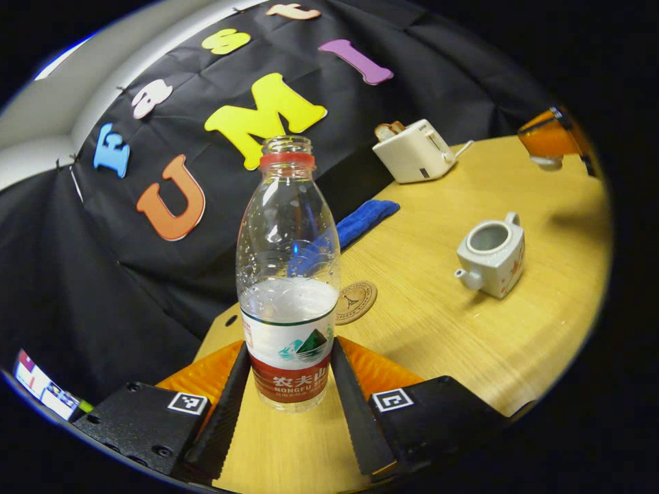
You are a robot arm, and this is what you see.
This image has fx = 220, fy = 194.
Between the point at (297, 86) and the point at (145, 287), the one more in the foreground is the point at (297, 86).
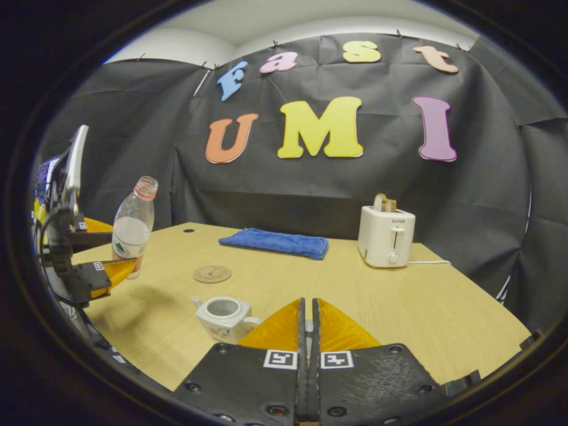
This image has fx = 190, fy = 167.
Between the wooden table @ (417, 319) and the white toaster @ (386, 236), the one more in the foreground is the wooden table.
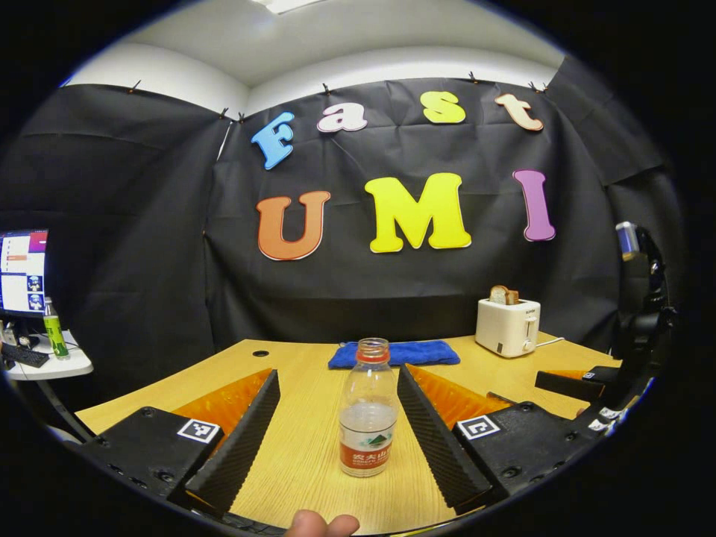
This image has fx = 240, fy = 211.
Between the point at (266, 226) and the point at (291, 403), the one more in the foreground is the point at (291, 403).
